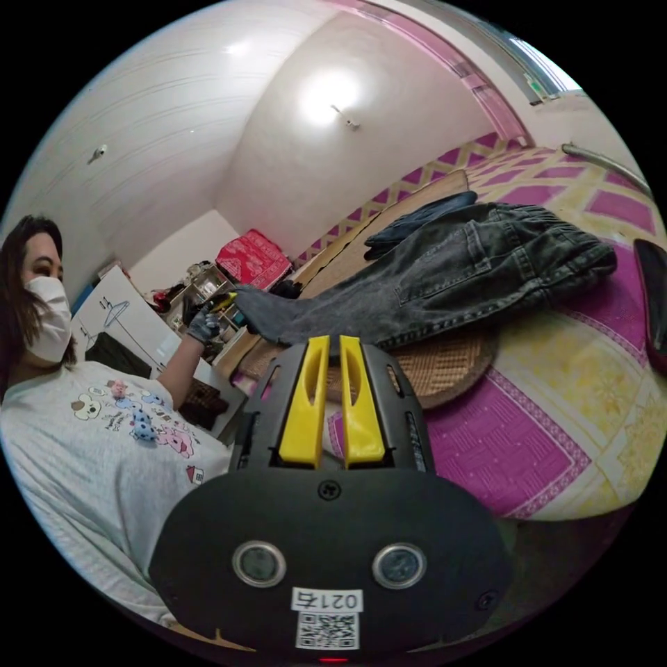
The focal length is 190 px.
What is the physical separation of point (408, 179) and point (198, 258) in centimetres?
301.8

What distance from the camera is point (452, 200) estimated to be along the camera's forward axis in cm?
38.5

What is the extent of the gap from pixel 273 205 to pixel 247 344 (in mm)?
2221

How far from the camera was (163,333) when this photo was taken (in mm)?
1755

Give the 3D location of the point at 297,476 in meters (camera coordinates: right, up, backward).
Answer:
(-0.010, -0.039, -0.047)

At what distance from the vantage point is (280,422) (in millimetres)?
69

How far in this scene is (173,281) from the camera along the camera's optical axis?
2.248 m

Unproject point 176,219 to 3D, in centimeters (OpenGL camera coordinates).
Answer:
(-241.3, 182.4, -207.7)

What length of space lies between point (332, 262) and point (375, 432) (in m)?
1.094

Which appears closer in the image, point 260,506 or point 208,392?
point 260,506

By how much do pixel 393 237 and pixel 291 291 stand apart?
573mm

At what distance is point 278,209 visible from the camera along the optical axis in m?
2.212

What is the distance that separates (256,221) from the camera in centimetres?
252.6

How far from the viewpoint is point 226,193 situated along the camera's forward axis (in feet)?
7.397

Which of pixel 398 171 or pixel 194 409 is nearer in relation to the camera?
pixel 398 171

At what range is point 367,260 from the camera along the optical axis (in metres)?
0.598

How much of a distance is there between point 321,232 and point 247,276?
121.8 centimetres

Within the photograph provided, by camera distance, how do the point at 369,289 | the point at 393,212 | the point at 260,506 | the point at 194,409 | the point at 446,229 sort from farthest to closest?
the point at 194,409, the point at 393,212, the point at 369,289, the point at 446,229, the point at 260,506

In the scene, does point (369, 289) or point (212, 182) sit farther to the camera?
point (212, 182)

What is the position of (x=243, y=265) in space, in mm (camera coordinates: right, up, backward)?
(-1321, 1077, -2562)

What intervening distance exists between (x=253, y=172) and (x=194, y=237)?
1.435 metres

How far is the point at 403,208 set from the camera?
1.034 meters

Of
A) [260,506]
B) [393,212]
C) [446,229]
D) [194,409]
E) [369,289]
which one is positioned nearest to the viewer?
[260,506]
